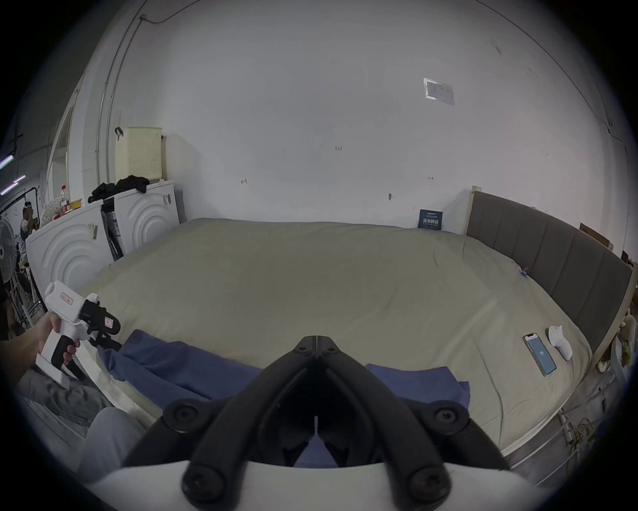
<question>Along the viewing direction, how far away is the spot at pixel 303,352, in cm? Just the number.</question>
<answer>8.6</answer>
<question>Which is farther out, the spot at pixel 186,273 or the spot at pixel 249,201?</question>
<answer>spot at pixel 249,201</answer>
<question>How far back from the lens is the spot at pixel 275,172, in cm? Just the number.</question>
<answer>112.8</answer>
